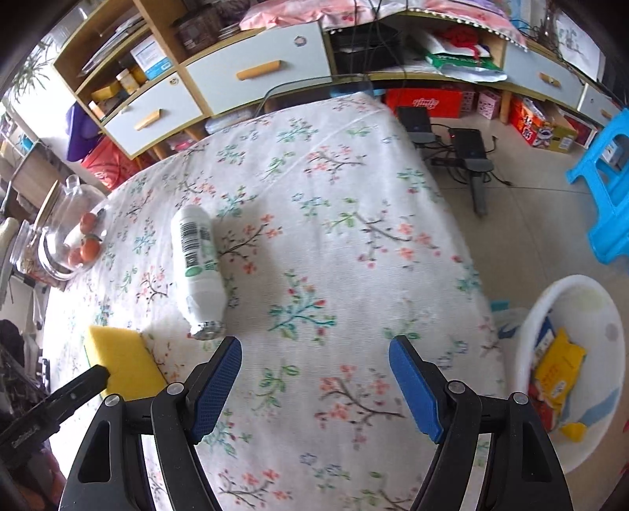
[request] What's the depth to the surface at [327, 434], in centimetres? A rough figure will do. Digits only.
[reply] 13
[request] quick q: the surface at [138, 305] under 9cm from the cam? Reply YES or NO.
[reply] NO.
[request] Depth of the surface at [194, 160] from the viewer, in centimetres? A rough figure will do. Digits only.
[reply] 27
